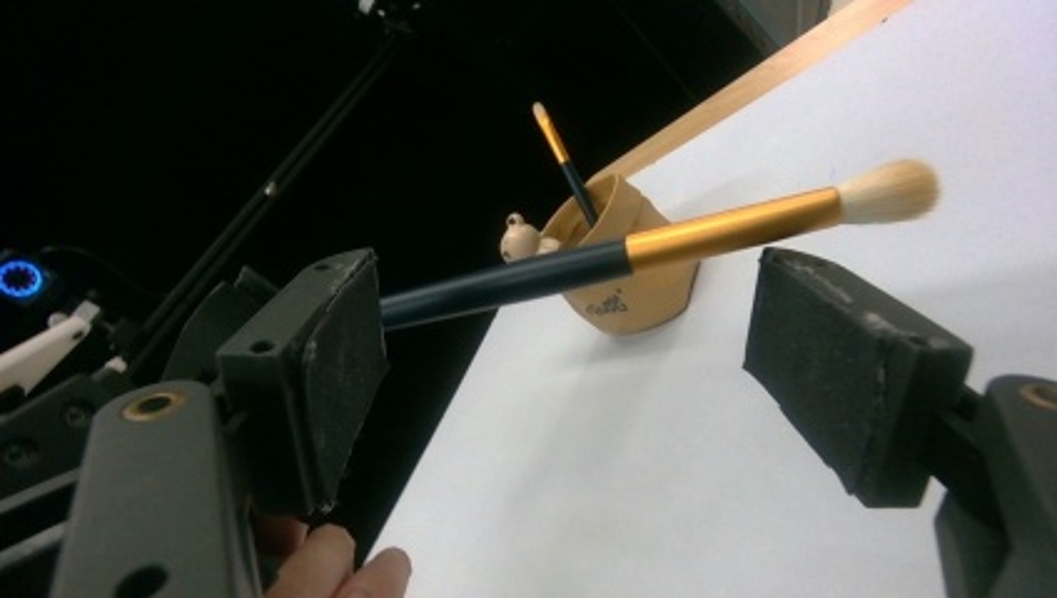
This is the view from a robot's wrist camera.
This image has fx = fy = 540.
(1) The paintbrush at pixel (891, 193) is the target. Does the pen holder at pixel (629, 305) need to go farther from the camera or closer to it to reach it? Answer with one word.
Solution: Closer
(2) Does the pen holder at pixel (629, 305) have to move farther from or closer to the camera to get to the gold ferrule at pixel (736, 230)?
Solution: Closer
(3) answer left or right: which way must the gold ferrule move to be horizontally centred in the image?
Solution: Left
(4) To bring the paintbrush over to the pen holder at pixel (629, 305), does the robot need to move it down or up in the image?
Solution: Down
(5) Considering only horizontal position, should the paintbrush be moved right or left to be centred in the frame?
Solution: Left
